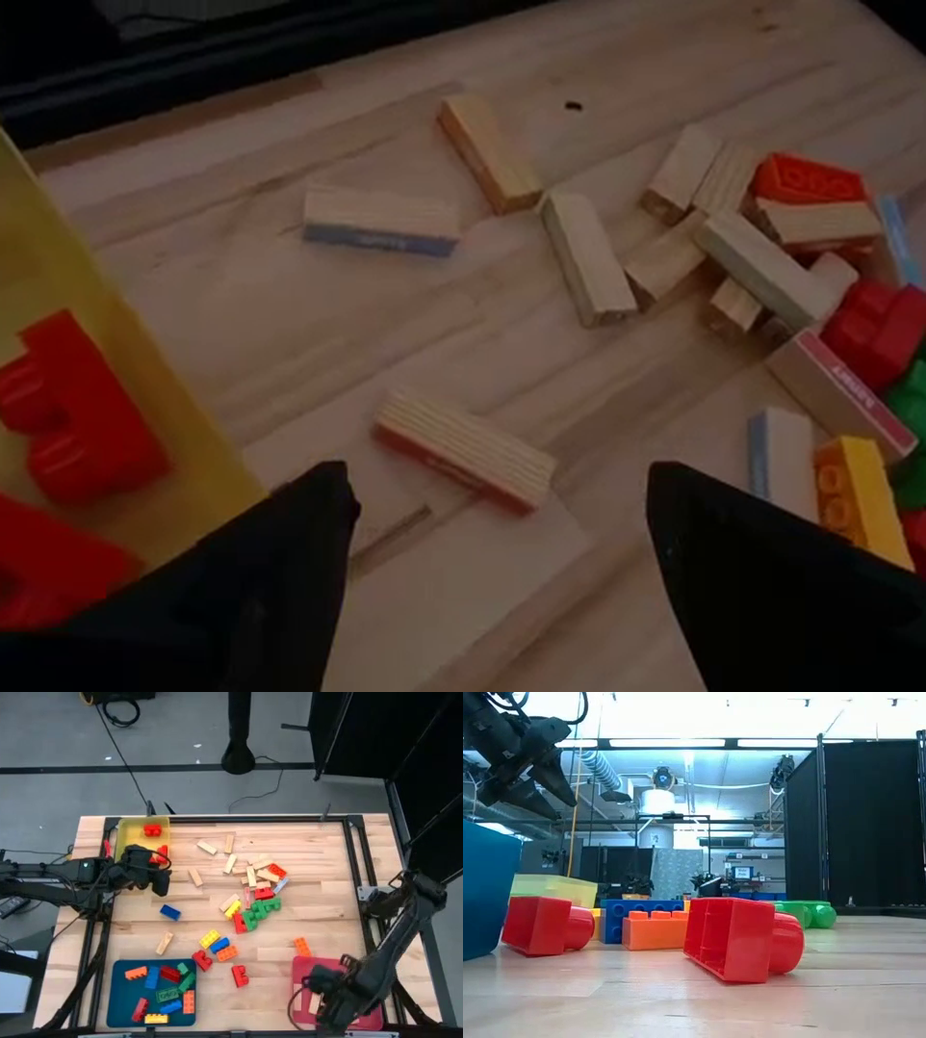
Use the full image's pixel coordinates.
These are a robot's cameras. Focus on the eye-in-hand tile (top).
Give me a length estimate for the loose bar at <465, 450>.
78 mm.

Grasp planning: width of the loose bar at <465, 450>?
27 mm.

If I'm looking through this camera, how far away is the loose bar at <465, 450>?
277 mm.

